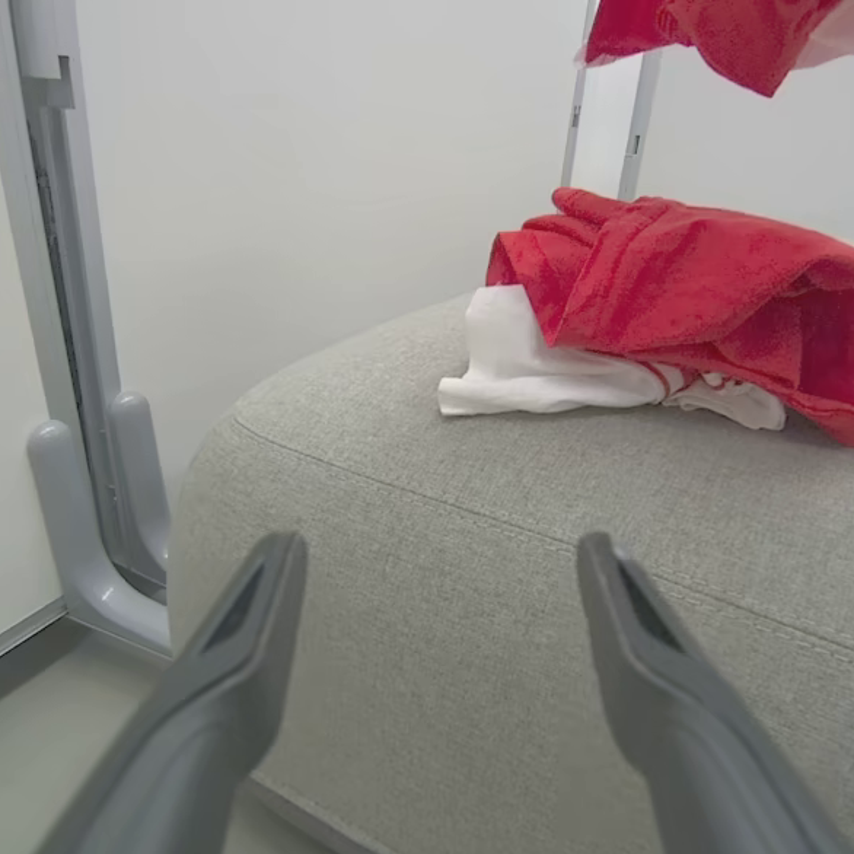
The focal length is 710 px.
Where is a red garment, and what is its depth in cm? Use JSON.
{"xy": [707, 289], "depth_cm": 30.0}
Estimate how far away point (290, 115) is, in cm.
69.7
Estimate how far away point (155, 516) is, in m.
0.683
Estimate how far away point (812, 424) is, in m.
0.342
